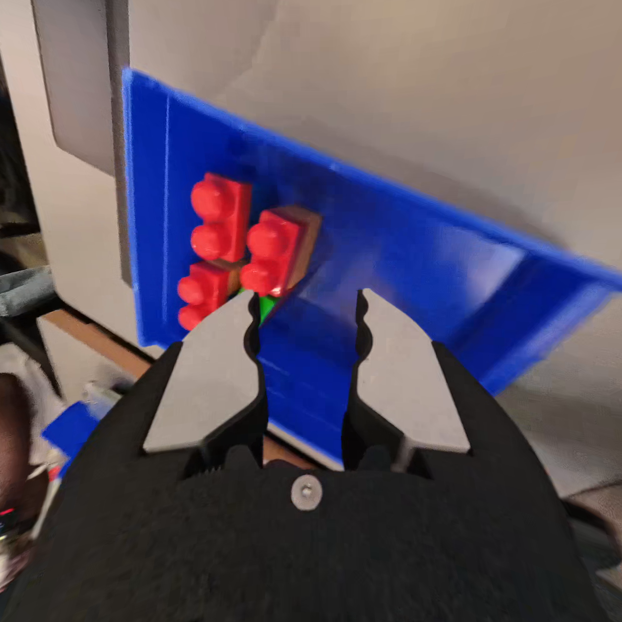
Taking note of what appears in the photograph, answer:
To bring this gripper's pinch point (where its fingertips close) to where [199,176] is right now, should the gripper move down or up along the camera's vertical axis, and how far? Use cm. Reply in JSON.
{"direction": "up", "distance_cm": 9.9}

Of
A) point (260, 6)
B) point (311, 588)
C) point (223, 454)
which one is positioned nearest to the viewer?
point (311, 588)

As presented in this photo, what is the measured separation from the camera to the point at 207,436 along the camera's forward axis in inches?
2.44

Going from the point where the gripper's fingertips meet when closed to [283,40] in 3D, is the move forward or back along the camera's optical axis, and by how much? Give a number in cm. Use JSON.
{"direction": "forward", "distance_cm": 5.0}

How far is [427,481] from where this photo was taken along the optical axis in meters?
0.05

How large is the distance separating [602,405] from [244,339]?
31.0 centimetres

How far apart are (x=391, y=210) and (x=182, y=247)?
0.18 meters

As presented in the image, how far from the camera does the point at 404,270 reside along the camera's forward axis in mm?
232

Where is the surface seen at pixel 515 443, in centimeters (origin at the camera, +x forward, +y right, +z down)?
(6.1, 4.8, 3.1)

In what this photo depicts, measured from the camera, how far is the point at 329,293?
0.882 ft

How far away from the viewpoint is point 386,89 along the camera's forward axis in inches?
7.27

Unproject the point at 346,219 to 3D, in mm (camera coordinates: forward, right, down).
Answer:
(231, 32, -81)

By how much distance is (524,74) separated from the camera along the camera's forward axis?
158 millimetres

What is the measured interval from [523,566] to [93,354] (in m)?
0.59

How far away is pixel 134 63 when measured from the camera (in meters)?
0.24

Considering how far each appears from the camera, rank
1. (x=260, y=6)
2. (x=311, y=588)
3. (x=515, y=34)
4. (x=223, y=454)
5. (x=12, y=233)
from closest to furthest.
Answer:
1. (x=311, y=588)
2. (x=223, y=454)
3. (x=515, y=34)
4. (x=260, y=6)
5. (x=12, y=233)

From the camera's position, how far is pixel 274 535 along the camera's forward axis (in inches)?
1.72

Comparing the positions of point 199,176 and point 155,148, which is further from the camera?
point 199,176

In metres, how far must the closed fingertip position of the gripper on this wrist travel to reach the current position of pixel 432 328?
0.16

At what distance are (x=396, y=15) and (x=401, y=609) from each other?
269 millimetres

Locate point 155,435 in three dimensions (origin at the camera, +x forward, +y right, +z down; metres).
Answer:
(0.062, -0.037, 0.030)

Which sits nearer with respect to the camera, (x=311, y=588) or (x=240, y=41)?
(x=311, y=588)

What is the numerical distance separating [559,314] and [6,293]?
4.006 ft

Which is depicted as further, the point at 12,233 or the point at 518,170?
the point at 12,233

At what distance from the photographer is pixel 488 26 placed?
156mm

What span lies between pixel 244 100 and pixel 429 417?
27.1cm

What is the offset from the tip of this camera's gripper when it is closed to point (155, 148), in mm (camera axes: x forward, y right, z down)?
(30, -102, -98)
